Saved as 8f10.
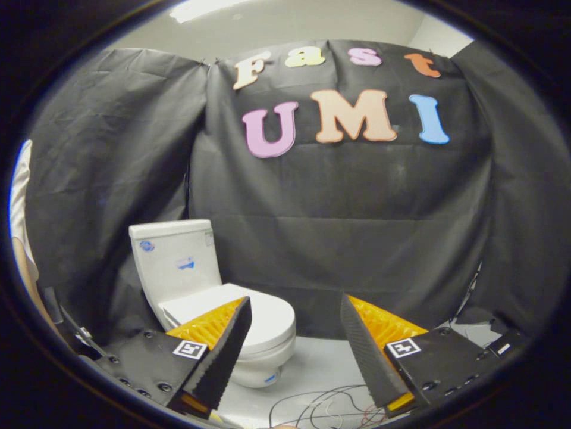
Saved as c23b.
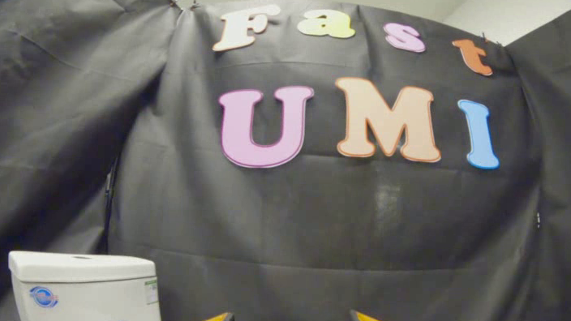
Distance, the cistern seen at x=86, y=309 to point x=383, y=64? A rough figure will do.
They're about 1.13 metres apart.
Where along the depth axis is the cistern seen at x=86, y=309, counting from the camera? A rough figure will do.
I'd say 0.29 metres.
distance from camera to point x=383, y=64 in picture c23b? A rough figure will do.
0.86 metres, roughly.
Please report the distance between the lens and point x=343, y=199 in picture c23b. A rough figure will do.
Maybe 0.71 metres.
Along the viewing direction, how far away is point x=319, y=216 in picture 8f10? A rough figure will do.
0.80 metres or so.
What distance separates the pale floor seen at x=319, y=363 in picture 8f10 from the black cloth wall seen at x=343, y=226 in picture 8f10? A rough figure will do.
About 0.66 metres apart.
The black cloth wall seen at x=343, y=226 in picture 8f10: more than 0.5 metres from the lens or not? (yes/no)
yes
